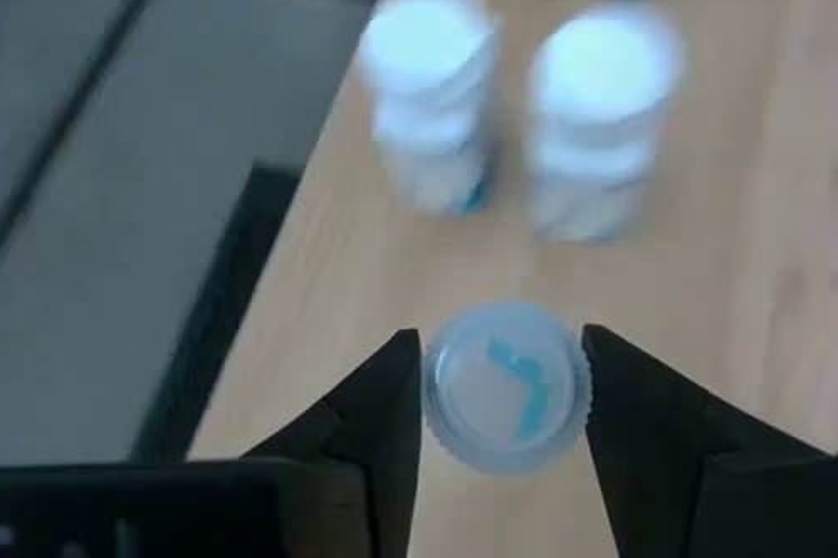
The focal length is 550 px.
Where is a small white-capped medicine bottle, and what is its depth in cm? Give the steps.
Location: (506, 384)
Edges: (507, 303), (507, 473)
Apparent size = 473 - 303 = 170 px
Real size ≈ 3.0 cm
Distance from the camera = focal length * real size / apparent size = 550 * 3.0 / 170 = 9.7 cm
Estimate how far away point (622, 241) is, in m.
0.225
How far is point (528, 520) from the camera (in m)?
0.196
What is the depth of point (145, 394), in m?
1.171
